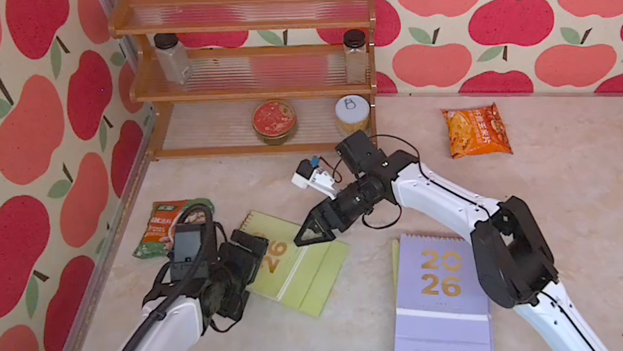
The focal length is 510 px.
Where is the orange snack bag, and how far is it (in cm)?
(467, 128), 111.6 cm
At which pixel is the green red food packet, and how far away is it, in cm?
(164, 214), 100.2 cm
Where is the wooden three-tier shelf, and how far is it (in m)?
(270, 68), 1.194 m
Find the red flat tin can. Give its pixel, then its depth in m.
(274, 122), 1.120 m
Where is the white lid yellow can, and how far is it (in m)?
(352, 109), 1.117 m
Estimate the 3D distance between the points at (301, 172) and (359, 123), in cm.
22.7
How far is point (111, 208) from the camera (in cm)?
106.2
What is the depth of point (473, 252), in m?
0.682
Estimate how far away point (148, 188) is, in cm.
107.3
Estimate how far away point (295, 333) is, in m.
0.878
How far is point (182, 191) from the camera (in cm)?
107.5
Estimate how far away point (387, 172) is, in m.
0.821
